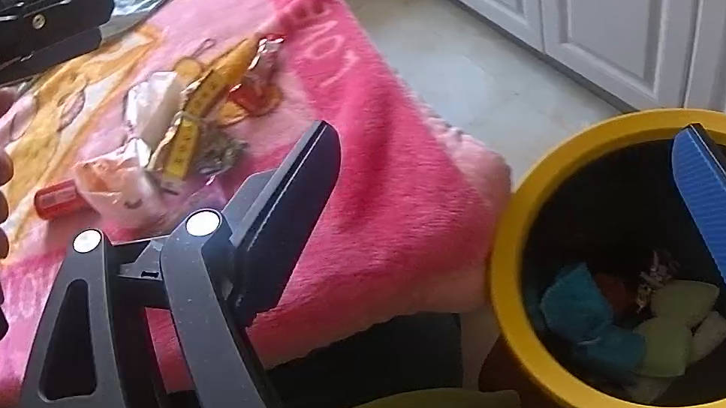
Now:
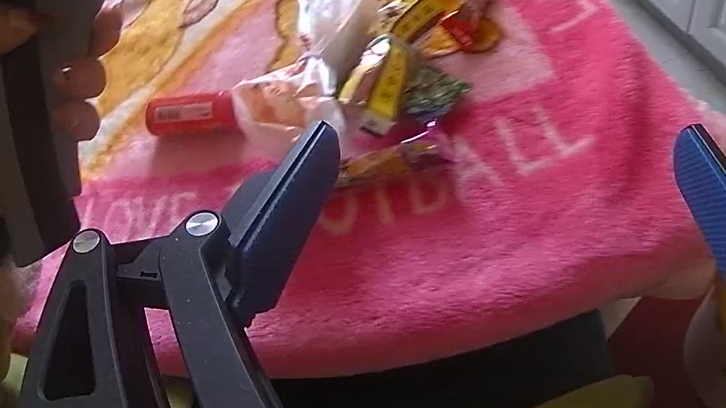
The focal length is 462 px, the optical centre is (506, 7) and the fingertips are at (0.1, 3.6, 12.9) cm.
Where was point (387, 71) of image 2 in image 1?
[178, 142]
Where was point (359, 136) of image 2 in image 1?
[165, 196]
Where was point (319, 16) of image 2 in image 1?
[139, 104]
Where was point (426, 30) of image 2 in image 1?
[216, 103]
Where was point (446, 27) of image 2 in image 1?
[234, 98]
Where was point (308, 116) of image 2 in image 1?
[120, 183]
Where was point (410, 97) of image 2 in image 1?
[206, 160]
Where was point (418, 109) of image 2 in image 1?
[209, 169]
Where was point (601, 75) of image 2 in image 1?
[348, 119]
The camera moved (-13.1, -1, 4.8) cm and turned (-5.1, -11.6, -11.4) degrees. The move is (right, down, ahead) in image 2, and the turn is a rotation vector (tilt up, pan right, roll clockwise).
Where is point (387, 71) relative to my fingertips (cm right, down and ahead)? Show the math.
Match in image 1: (178, 142)
Lens distortion: too large to triangulate
Depth by eye: about 29.0 cm
Right of the camera: about -7.7 cm
Down from the camera: about 4.1 cm
Offset = (right, down, depth) - fingertips = (-7.7, 4.1, 29.0) - (0.1, 3.6, 12.9) = (-7.8, 0.5, 16.1) cm
If I closed now, would that point be between the fingertips? no
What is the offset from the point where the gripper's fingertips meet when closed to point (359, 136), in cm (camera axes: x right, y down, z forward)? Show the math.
Match in image 1: (165, 196)
Lens distortion: too large to triangulate
Depth by eye: about 28.0 cm
Right of the camera: about -9.5 cm
Down from the camera: about 8.4 cm
Offset = (right, down, depth) - fingertips = (-9.5, 8.4, 28.0) - (0.1, 3.6, 12.9) = (-9.6, 4.8, 15.1) cm
If I closed now, would that point be between the fingertips? no
